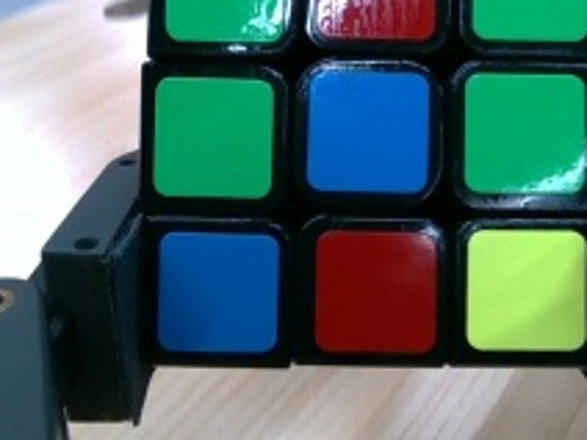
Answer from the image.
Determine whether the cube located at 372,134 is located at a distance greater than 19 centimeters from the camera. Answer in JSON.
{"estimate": false}
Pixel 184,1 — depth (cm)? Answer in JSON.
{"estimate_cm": 7.8}
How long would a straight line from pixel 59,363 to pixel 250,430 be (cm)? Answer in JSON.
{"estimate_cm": 12.4}
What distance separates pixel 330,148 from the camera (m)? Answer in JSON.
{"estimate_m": 0.081}
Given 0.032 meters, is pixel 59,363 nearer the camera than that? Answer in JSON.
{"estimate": false}
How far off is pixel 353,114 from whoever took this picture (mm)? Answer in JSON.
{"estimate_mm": 80}
